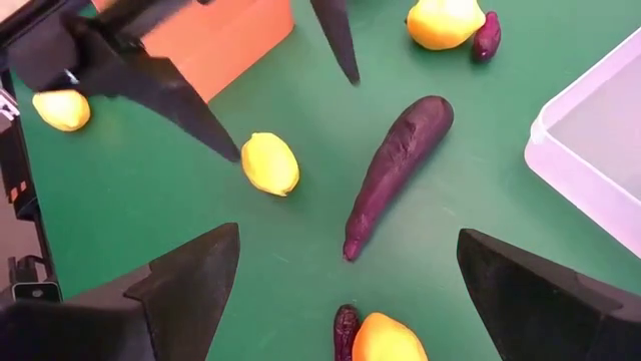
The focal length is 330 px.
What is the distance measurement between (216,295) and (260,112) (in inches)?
11.94

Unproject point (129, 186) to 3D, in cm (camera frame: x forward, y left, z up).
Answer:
(38.3, 22.8, -0.4)

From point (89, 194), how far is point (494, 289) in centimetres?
45.2

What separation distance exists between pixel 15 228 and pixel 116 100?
0.202 metres

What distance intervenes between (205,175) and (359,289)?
0.672 ft

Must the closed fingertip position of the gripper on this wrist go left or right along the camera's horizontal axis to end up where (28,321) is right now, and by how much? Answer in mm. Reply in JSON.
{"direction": "left", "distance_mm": 44}

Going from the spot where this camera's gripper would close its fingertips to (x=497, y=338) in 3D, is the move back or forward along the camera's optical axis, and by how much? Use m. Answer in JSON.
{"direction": "back", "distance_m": 0.022}

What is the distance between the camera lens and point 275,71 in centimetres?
38.1

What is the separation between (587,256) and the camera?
0.250 m

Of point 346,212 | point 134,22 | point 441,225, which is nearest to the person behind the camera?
point 134,22

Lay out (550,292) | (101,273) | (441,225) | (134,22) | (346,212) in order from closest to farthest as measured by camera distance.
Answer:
(550,292) < (134,22) < (441,225) < (346,212) < (101,273)

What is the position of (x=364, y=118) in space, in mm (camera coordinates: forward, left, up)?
(334, -43, 65)

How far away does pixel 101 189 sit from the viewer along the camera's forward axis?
392mm

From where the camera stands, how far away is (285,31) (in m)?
0.385

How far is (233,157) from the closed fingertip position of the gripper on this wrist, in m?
0.107

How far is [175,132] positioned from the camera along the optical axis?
391 mm

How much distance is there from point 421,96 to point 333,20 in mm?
182

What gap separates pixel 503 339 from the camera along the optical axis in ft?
0.277

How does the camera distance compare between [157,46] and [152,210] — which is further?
[152,210]

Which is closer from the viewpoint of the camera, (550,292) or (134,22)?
(550,292)

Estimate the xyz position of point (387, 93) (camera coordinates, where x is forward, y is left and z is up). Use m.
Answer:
(0.336, -0.067, 0.092)

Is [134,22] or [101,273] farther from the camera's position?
[101,273]

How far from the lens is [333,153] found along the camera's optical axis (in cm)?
33.0

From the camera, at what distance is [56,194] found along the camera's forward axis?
1.337 feet

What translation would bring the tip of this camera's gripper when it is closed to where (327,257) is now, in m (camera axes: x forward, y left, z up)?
(0.191, 0.006, -0.050)

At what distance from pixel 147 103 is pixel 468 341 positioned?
0.901 ft

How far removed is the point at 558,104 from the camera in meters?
0.245
